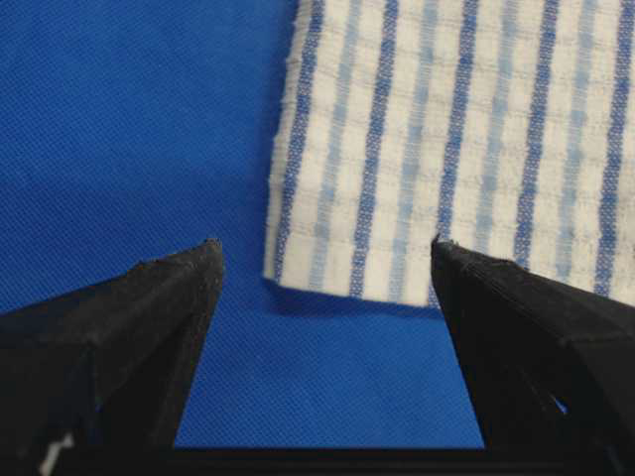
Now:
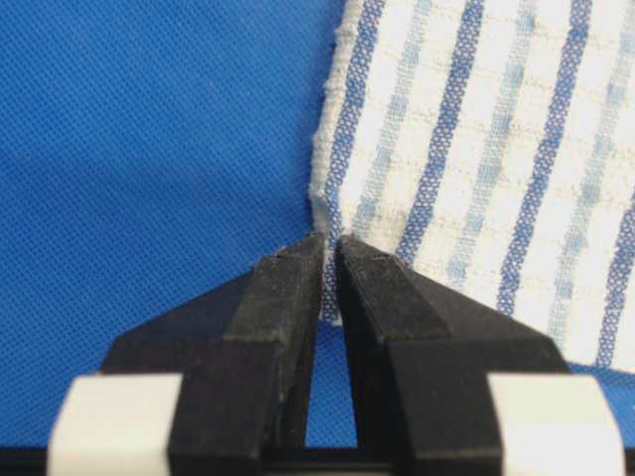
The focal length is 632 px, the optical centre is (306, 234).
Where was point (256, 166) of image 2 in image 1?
[220, 169]
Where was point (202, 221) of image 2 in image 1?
[180, 214]
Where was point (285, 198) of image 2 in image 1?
[243, 193]
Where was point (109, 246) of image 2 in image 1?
[108, 236]
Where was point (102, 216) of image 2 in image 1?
[103, 213]
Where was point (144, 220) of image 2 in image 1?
[135, 215]
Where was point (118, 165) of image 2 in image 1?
[115, 173]
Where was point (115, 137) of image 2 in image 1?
[112, 152]
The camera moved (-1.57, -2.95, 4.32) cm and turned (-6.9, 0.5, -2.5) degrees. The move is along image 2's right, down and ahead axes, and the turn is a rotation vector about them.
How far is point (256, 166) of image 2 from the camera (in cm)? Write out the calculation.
Same point in image 1: (220, 169)
Lens distortion: small
Corrected for the turn = (220, 169) rotated by (6.9, -0.5, 2.5) degrees = (217, 87)
Shift in y = 87 - 166 = -79 px
Pixels from centre = 87 - 234 = -147 px
Depth = (focal length * move down - pixels from centre * move ahead) / shift = (632 * (-2.95) - (-147) * 4.32) / (-79) = (-1864.4 - (-635.04)) / (-79) = -1229.36 / (-79) = 15.6 cm
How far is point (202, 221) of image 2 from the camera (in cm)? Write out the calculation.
Same point in image 1: (180, 214)
Lens distortion: small
Corrected for the turn = (180, 214) rotated by (6.9, -0.5, 2.5) degrees = (175, 131)
Shift in y = 131 - 221 = -90 px
Pixels from centre = 131 - 234 = -103 px
Depth = (focal length * move down - pixels from centre * move ahead) / shift = (632 * (-2.95) - (-103) * 4.32) / (-90) = (-1864.4 - (-444.96)) / (-90) = -1419.44 / (-90) = 15.8 cm
